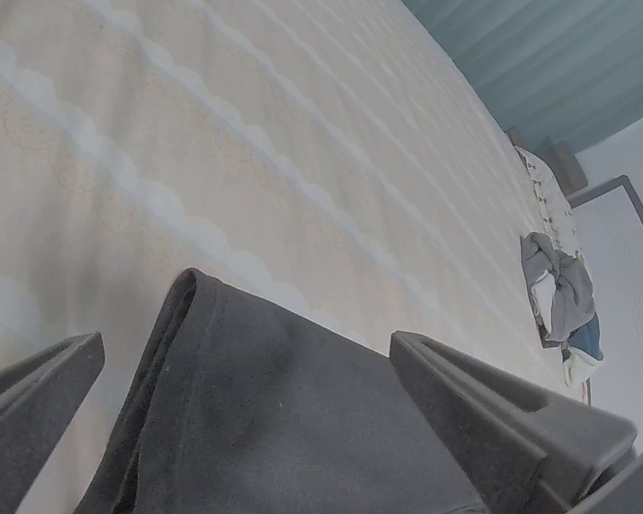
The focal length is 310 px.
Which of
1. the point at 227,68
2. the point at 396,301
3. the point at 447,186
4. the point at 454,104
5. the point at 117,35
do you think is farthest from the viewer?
the point at 454,104

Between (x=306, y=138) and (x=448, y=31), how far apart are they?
1423mm

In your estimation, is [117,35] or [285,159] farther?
[285,159]

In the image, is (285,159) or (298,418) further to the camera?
(285,159)

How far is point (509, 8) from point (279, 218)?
1574mm

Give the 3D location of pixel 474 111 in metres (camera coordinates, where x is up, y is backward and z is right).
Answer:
(0.398, -0.837, 0.467)

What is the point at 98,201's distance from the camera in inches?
4.19

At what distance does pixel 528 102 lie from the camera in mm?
1379

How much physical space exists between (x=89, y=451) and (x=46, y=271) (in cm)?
6.9

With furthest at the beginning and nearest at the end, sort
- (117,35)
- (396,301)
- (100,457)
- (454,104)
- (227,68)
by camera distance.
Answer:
(454,104) > (396,301) > (227,68) > (117,35) > (100,457)

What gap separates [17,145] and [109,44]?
3.29 inches

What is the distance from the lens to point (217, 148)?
0.16 meters

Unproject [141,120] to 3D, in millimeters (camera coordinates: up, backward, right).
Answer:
(66, -128, -88)

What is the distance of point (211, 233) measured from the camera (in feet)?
0.47

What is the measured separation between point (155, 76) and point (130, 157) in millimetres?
58

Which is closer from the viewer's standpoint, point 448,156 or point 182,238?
point 182,238

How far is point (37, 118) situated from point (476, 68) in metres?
1.69

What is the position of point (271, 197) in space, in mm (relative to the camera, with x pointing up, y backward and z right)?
(34, -179, -28)

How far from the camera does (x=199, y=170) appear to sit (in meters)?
0.15

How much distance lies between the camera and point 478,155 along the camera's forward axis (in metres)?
0.63

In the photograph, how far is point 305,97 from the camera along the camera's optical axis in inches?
9.25

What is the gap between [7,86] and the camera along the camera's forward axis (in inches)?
3.06

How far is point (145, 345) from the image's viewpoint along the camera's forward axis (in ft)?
0.36
